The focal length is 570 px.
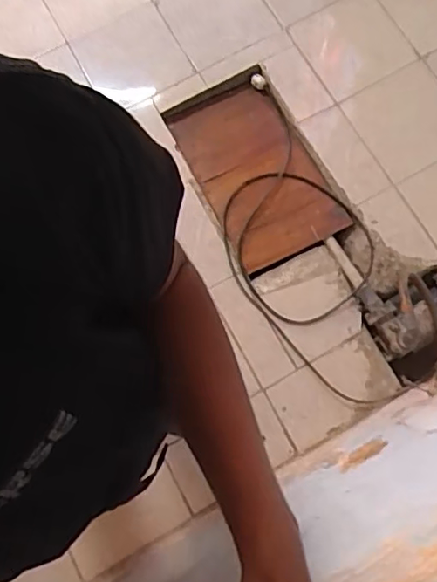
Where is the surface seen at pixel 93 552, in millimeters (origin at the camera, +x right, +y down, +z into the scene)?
(-306, 639, 1464)

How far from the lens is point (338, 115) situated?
5.245ft

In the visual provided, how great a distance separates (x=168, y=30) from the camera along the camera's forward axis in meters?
1.625

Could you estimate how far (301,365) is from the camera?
1.473 metres

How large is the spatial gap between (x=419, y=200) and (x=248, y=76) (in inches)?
24.25

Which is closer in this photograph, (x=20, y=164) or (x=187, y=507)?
(x=187, y=507)

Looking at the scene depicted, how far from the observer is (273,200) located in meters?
1.577

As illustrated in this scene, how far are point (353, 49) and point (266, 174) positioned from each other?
58.4 centimetres

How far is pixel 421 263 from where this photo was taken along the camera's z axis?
59.40 inches

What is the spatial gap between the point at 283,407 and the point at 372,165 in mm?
702

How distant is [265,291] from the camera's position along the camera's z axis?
59.78 inches

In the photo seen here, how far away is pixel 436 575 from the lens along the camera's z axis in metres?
0.508

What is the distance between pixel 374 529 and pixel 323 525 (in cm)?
14.8

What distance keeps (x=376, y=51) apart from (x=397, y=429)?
4.018 ft

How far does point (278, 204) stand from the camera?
61.85 inches

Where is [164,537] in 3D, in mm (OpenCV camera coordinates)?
(-128, 581, 1410)

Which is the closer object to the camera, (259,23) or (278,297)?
(278,297)

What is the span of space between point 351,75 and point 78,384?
1.323 meters

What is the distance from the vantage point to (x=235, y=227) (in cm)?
156.5

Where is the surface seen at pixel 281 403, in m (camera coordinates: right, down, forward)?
(0.159, 0.281, 1.462)

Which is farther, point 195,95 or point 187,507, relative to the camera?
point 195,95
